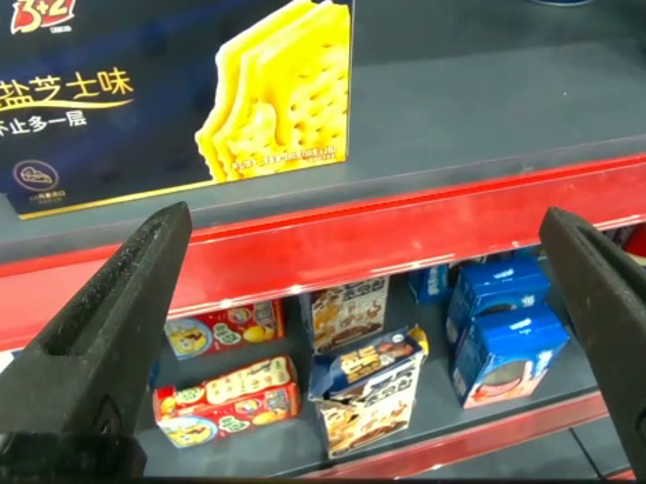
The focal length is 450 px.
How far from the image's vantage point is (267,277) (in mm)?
215

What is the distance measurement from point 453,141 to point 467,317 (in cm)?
34.8

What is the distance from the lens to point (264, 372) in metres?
0.504

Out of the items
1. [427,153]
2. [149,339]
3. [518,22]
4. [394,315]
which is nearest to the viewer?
[149,339]

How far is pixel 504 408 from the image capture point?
21.96 inches

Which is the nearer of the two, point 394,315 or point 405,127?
point 405,127

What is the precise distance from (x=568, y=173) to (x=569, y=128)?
3.6cm

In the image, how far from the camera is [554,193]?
0.746 feet

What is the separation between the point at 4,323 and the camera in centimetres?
19.9

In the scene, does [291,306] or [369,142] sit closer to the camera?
[369,142]

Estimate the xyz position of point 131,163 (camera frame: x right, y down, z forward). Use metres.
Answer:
(-0.082, -0.034, 0.200)

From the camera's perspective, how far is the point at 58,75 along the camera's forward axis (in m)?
0.168

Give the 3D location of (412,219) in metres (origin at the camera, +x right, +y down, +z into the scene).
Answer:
(0.043, -0.010, 0.217)

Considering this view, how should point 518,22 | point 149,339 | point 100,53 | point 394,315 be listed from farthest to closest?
point 394,315 → point 518,22 → point 100,53 → point 149,339

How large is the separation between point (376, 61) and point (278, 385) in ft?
1.124

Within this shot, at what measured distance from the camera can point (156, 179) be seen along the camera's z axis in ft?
0.684

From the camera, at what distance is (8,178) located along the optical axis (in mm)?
190

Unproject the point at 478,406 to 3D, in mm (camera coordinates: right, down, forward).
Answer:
(191, 201, 555)

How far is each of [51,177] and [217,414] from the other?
367 mm

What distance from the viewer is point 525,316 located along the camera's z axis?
1.633 ft

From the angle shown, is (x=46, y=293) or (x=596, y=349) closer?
(x=596, y=349)

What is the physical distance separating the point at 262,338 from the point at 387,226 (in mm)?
435

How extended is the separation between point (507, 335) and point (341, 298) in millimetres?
185
